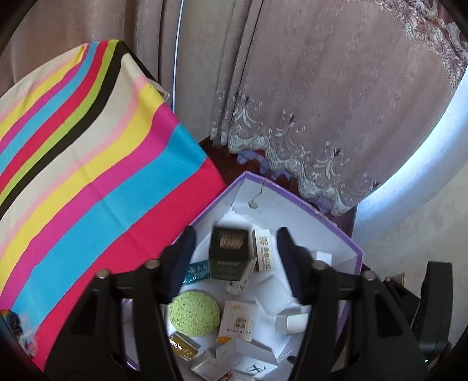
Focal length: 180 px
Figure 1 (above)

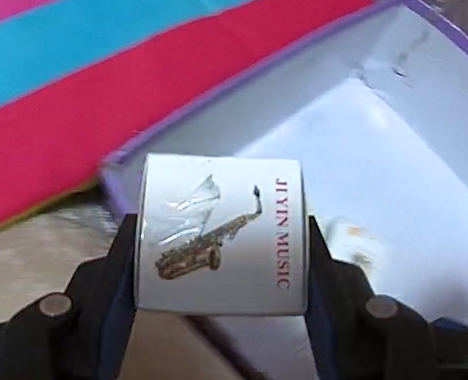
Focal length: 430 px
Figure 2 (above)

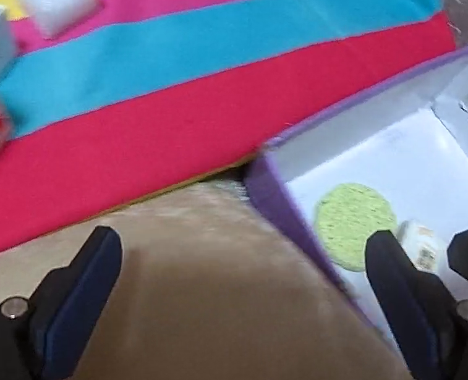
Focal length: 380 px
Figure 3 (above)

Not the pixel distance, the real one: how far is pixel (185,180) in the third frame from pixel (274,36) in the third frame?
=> roughly 5.3 inches
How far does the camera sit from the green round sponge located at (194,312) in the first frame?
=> Roughly 8.4 inches from the viewpoint.
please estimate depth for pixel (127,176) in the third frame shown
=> Approximately 8.2 inches.
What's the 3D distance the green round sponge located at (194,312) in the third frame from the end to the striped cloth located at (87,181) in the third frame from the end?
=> 9.7 inches or so.
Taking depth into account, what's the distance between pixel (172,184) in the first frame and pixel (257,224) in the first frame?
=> They're about 6.3 inches apart.
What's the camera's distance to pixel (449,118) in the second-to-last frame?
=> The depth is 13.2 inches.
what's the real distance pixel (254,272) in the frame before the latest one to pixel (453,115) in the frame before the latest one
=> roughly 12.2 inches
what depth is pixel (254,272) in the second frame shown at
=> It's about 3.9 inches away.
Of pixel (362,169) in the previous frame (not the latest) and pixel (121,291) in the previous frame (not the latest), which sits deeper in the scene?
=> Pixel (362,169) in the previous frame (not the latest), it's more distant.
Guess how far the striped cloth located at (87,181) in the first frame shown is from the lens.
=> Maybe 7.8 inches.
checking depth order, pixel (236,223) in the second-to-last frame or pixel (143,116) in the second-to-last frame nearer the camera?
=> That's pixel (236,223) in the second-to-last frame.
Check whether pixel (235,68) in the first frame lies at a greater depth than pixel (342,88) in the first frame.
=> Yes.
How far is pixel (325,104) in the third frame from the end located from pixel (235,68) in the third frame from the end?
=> Close to 16.2 inches.
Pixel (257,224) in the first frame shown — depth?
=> Depth: 12.1 inches.
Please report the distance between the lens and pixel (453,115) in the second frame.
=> 13.1 inches from the camera.
